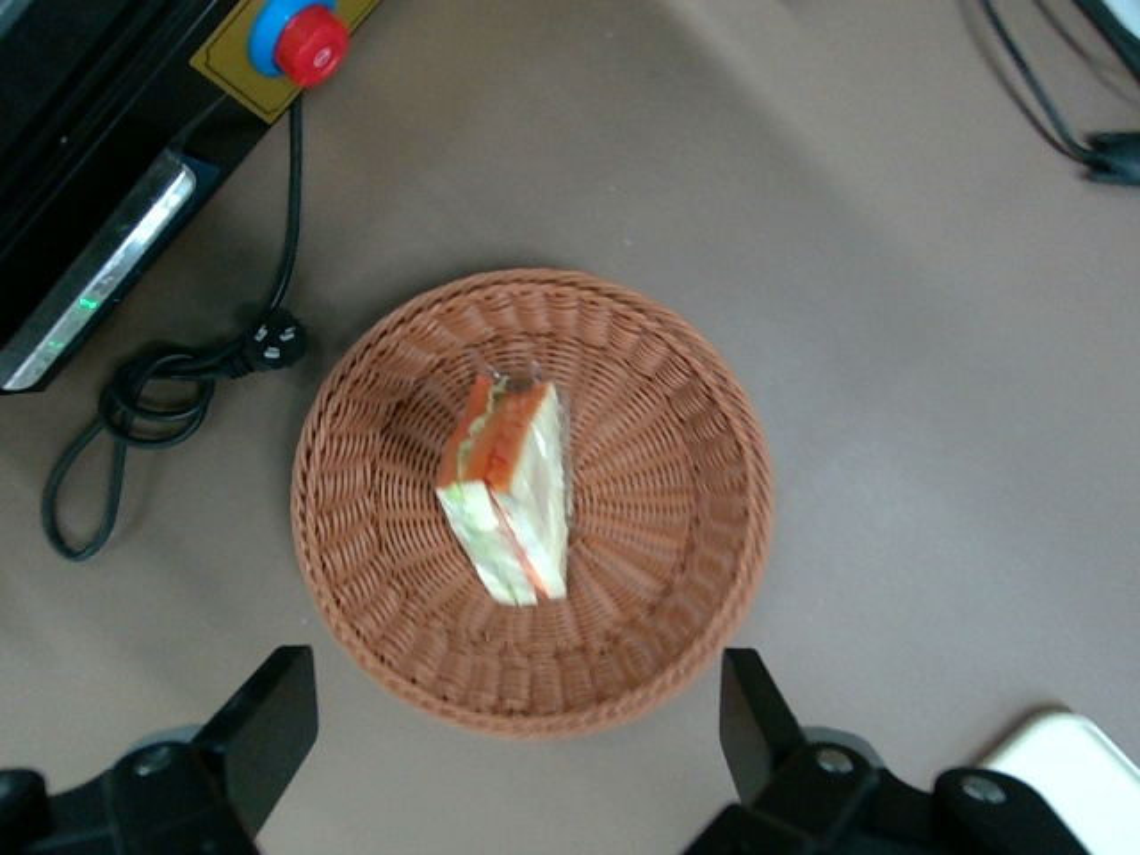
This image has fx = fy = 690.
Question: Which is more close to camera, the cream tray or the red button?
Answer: The red button

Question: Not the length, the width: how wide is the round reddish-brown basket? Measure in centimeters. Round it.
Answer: 29 cm

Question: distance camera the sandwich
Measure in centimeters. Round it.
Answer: 34 cm

